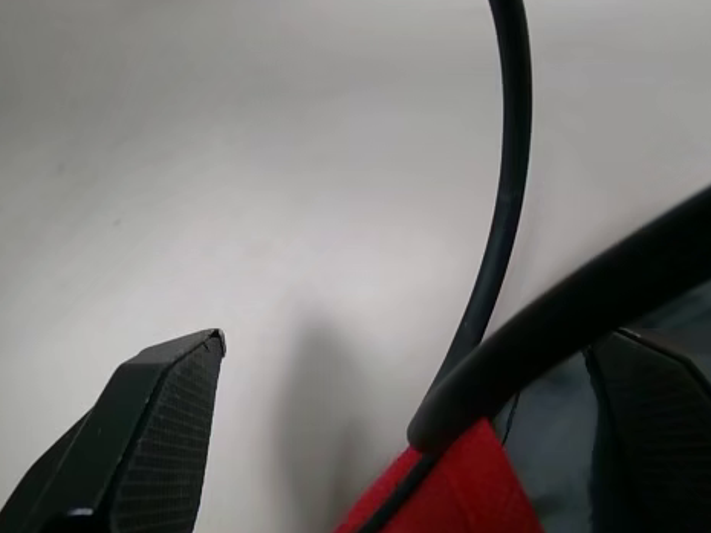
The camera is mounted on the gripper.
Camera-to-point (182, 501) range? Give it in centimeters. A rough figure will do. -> 8 cm
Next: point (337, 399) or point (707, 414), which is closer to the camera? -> point (707, 414)
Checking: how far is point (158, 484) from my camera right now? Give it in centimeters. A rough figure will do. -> 7 cm
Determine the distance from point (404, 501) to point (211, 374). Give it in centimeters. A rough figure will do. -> 4 cm
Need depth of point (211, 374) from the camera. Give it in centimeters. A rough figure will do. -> 9 cm
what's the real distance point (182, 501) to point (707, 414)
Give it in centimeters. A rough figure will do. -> 7 cm
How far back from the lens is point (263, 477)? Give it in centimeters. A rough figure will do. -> 11 cm
